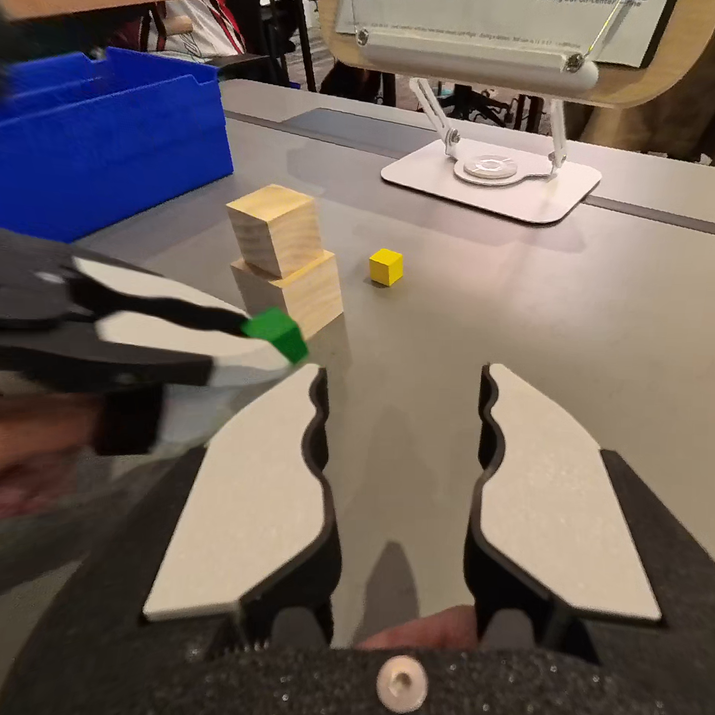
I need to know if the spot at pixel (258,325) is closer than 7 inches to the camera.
No
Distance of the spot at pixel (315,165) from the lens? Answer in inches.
22.2 inches
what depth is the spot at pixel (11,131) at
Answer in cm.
38.8 centimeters
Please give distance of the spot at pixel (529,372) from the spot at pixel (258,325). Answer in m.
0.176 meters
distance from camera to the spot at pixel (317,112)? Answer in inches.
28.5 inches
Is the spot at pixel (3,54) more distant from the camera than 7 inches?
No
